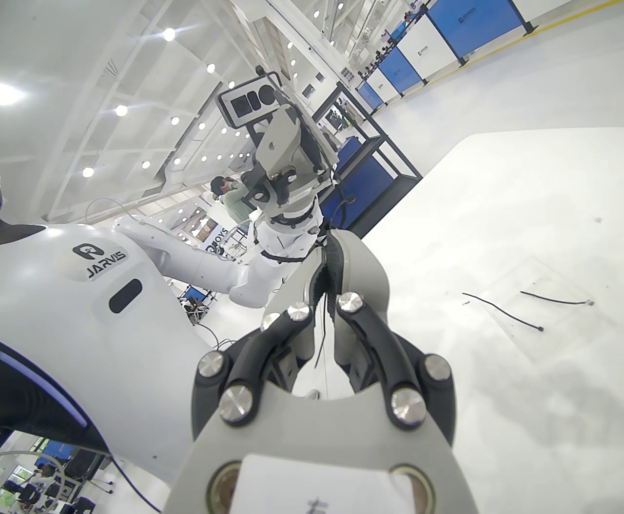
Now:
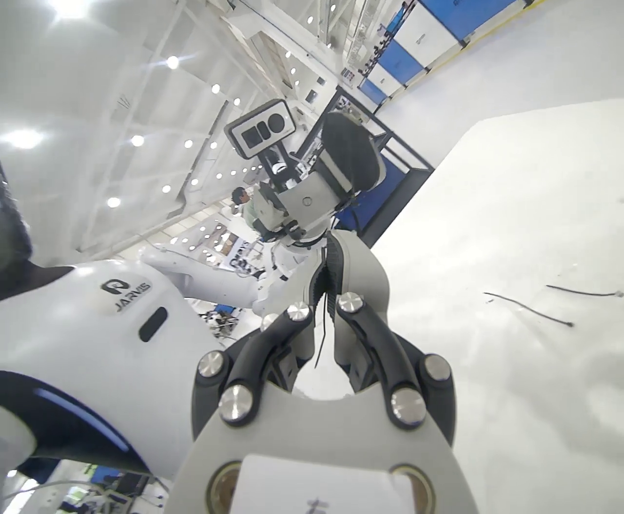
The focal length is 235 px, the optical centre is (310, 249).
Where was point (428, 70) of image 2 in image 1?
[425, 82]
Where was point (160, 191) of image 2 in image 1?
[140, 166]
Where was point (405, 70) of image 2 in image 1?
[403, 79]
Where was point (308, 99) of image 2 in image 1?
[305, 93]
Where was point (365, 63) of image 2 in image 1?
[365, 66]
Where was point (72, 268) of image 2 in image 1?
[42, 228]
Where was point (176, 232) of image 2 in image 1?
[152, 211]
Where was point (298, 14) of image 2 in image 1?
[305, 7]
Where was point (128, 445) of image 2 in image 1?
[87, 420]
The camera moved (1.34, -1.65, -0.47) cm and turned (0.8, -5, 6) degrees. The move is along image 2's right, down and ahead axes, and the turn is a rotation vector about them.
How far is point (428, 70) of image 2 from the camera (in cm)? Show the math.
Match in image 1: (425, 82)
Lens distortion: too large to triangulate
Depth ≈ 400.0 cm
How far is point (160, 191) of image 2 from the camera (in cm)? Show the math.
Match in image 1: (140, 166)
Lens distortion: too large to triangulate
Depth ≈ 529.9 cm
